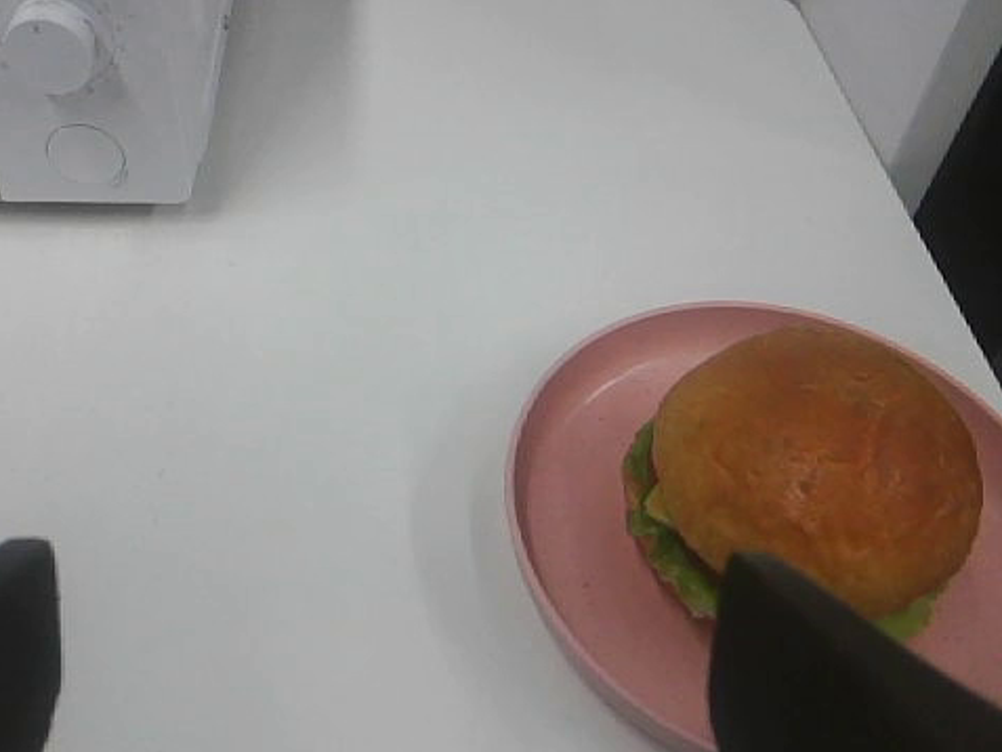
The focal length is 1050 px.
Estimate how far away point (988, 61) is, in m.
0.549
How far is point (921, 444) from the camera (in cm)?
31.2
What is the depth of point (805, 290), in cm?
49.2
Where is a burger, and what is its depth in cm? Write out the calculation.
Position in the image: (818, 458)
Opposite edges: (625, 458), (981, 495)
Apparent size = √((981 - 625)² + (495 - 458)²) = 358 px
Physical size ≈ 11.7 cm
Distance from the camera = focal length × physical size / apparent size = 1050 × 11.7 / 358 = 34.3 cm
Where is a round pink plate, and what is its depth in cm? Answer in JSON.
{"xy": [564, 490], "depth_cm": 41.5}
